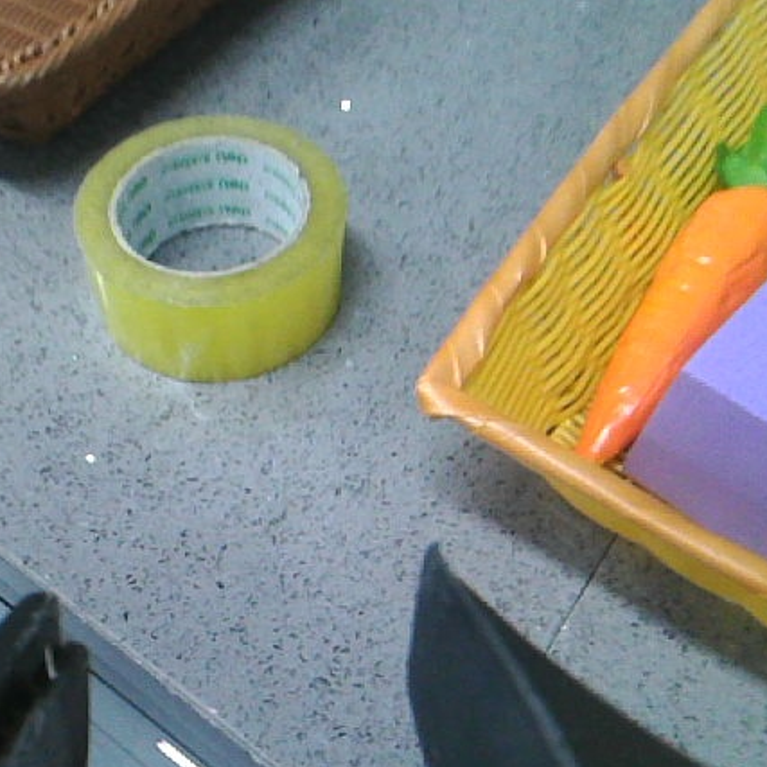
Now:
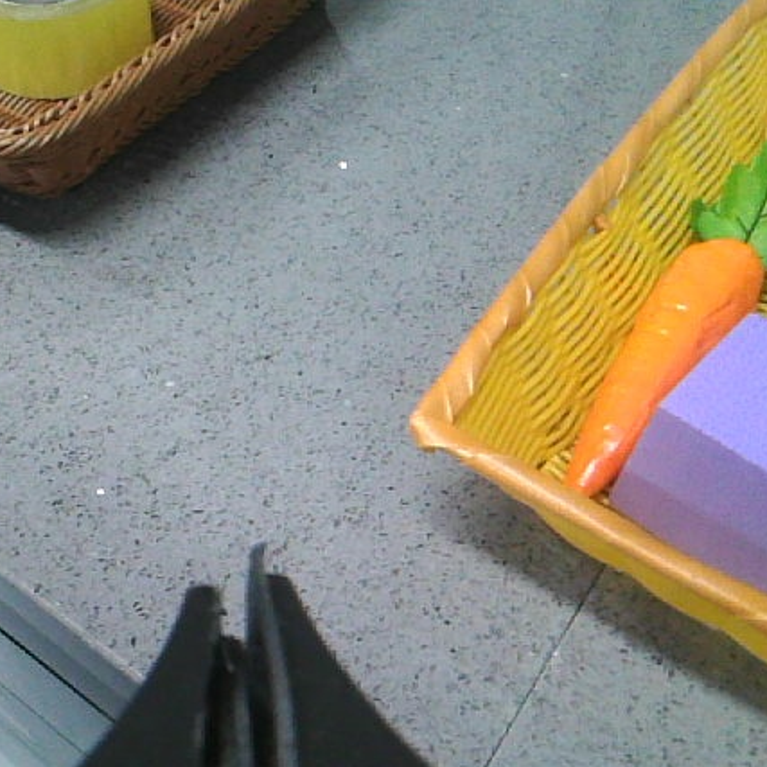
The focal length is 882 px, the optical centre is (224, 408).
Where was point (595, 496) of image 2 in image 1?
[608, 463]
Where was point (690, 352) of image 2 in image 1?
[713, 309]
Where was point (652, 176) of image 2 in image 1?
[676, 117]
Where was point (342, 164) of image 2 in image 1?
[344, 104]
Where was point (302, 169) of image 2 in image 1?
[302, 110]
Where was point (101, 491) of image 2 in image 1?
[91, 457]
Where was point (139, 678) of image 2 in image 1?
[131, 653]
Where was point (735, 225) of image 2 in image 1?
[763, 170]
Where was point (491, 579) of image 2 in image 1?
[497, 549]
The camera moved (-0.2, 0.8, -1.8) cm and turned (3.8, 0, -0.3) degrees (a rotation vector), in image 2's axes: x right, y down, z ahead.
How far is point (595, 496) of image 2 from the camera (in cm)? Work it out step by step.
Match in image 1: (608, 463)
Lens distortion: small
With the camera's turn undone = (608, 463) rotated by (-3.8, 0, 0.3) degrees = (610, 524)
Parallax in y = 524 - 496 = 28 px
Pixels from centre = 524 - 408 = 116 px
Depth = (focal length × move down - pixels from centre × move ahead) / parallax = (882 × 0.8 - 116 × (-1.8)) / 28 = (705.6 - (-208.8)) / 28 = 914.4 / 28 = 32.7 cm
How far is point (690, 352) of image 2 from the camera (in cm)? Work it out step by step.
Match in image 1: (713, 309)
Lens distortion: small
With the camera's turn undone = (713, 309) rotated by (-3.8, 0, 0.3) degrees = (711, 370)
Parallax in x = 711 - 690 = 21 px
Pixels from centre = 711 - 224 = 487 px
Depth = (focal length × move right - pixels from centre × move ahead) / parallax = (882 × (-0.2) - 487 × (-1.8)) / 21 = (-176.4 - (-876.6)) / 21 = 700.2 / 21 = 33.3 cm
